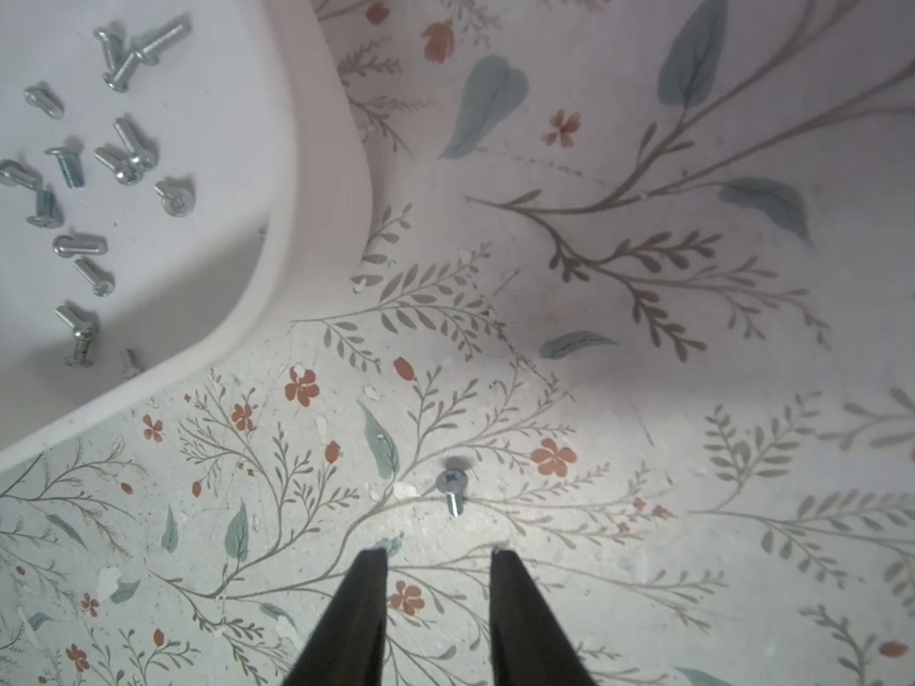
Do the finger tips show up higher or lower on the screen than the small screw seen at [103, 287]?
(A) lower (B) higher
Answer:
A
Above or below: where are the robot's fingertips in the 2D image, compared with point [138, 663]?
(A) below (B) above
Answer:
B
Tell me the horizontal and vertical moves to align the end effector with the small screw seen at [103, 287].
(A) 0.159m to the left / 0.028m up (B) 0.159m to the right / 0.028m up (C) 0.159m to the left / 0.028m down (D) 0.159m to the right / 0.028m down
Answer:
A
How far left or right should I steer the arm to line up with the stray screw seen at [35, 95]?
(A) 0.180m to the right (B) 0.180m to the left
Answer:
B
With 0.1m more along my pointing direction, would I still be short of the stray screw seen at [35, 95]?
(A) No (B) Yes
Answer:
B
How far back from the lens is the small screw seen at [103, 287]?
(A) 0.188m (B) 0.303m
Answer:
A
